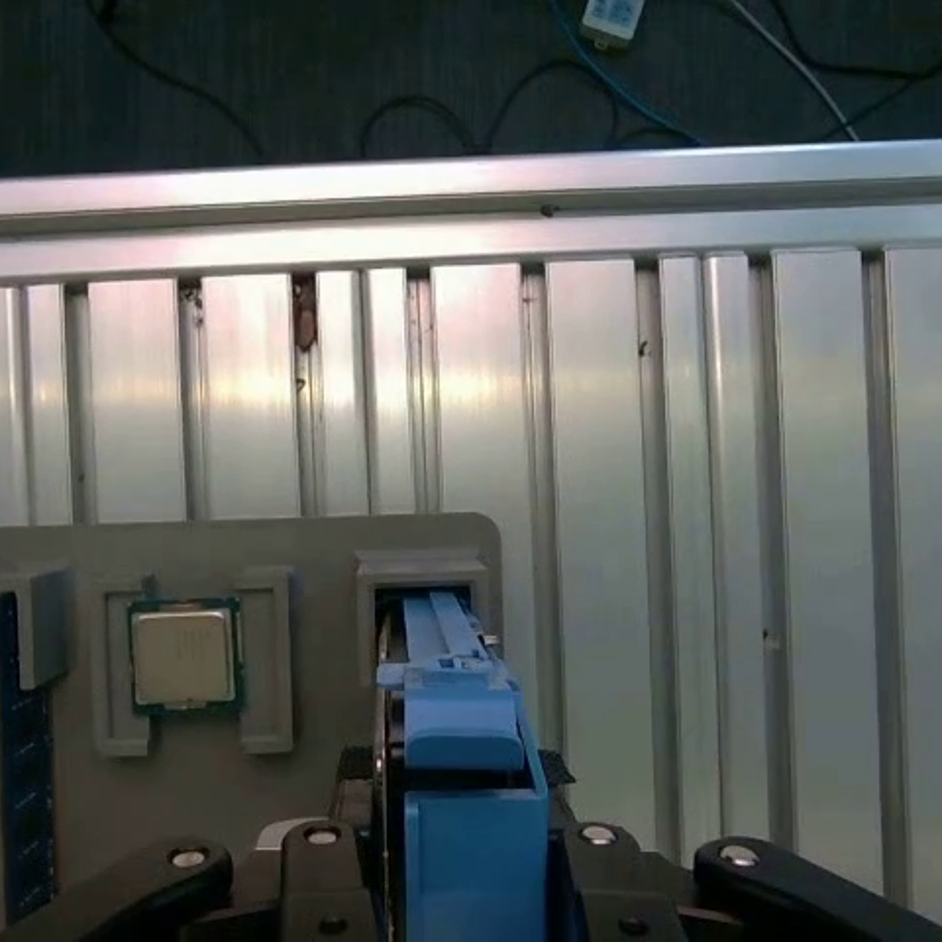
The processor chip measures 3.4cm across.
